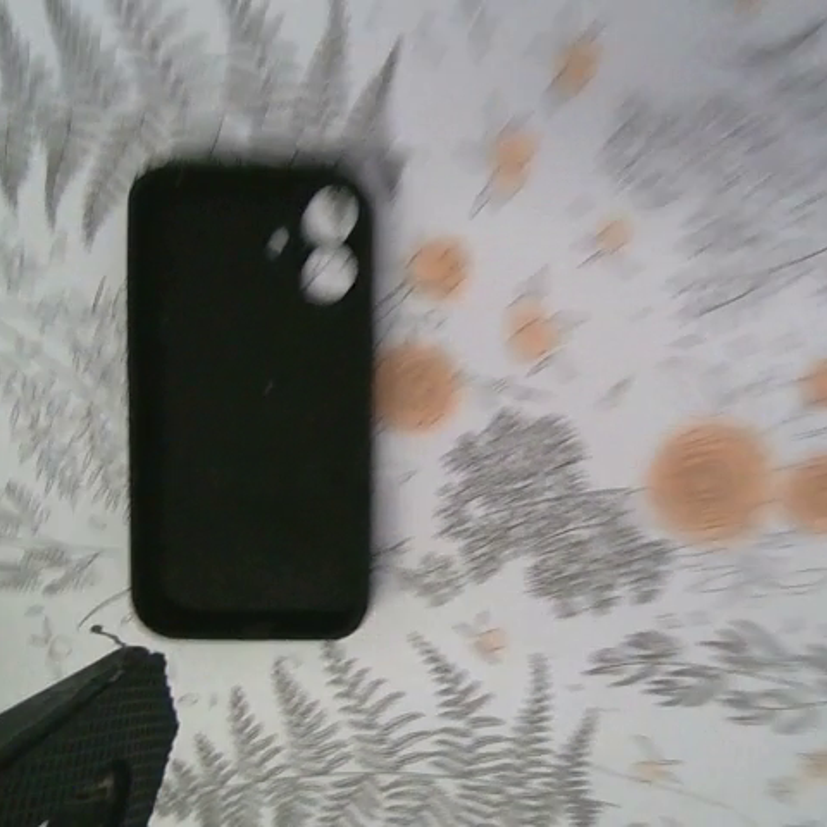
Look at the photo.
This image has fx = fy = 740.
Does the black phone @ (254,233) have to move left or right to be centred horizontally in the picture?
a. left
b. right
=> b
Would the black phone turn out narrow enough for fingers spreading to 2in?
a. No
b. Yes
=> a
